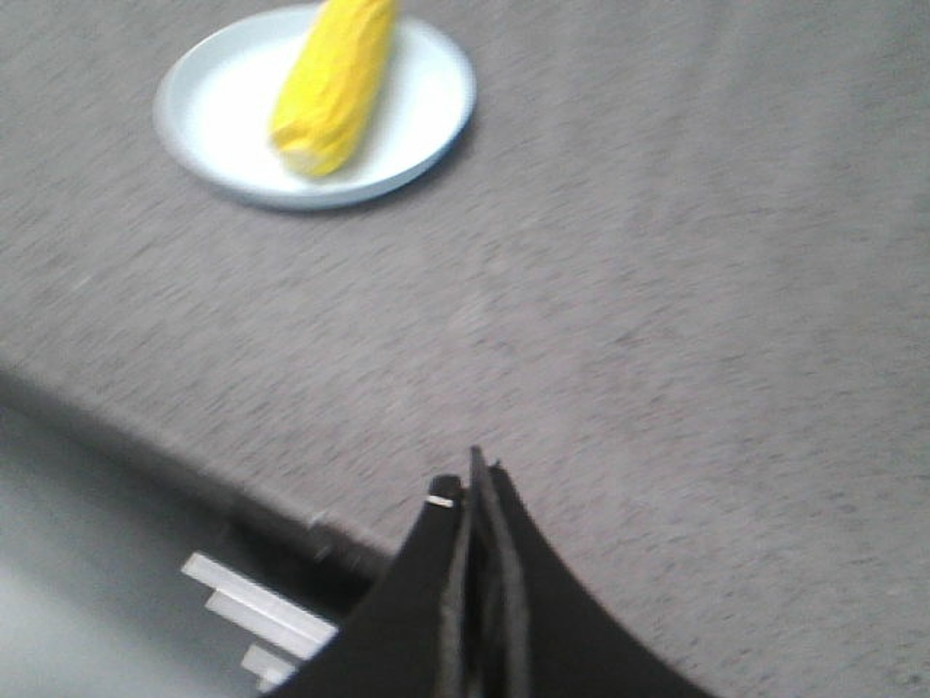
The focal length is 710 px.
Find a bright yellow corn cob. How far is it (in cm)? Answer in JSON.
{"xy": [327, 95], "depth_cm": 39.9}
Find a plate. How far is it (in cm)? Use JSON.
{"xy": [214, 101], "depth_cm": 45.5}
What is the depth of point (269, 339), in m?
0.351
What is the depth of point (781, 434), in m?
0.332
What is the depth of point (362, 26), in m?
0.435
